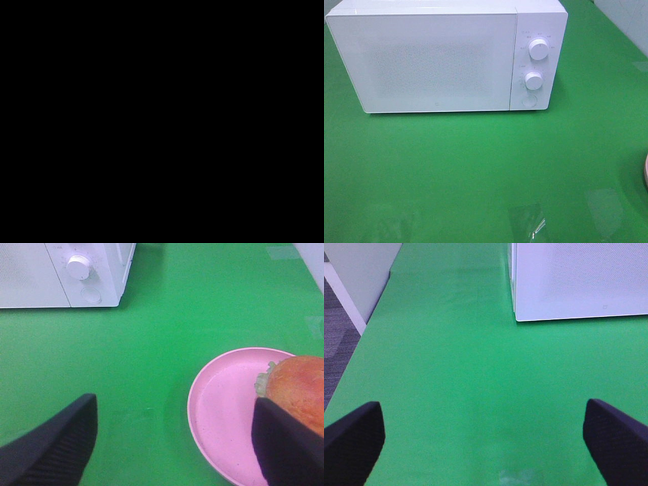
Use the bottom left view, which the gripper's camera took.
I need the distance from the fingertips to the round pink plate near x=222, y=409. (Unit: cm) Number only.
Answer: 23.0
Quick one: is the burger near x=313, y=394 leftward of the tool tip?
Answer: no
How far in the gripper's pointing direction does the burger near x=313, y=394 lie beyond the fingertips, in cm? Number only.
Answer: 10.9
